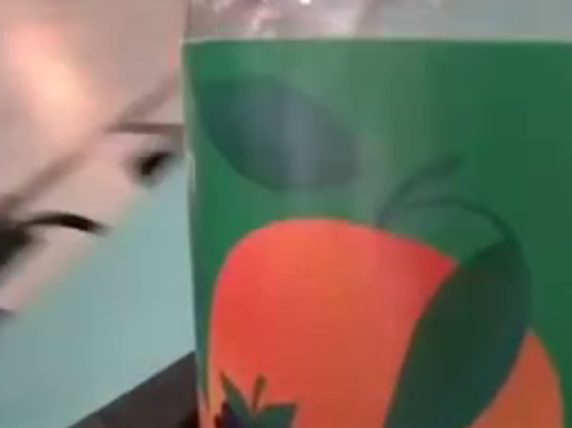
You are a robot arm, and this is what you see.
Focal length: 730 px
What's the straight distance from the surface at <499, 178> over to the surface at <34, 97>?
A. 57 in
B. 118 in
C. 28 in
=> B. 118 in
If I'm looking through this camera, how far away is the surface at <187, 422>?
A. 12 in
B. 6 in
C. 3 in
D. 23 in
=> C. 3 in
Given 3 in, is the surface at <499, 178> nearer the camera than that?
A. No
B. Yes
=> B. Yes
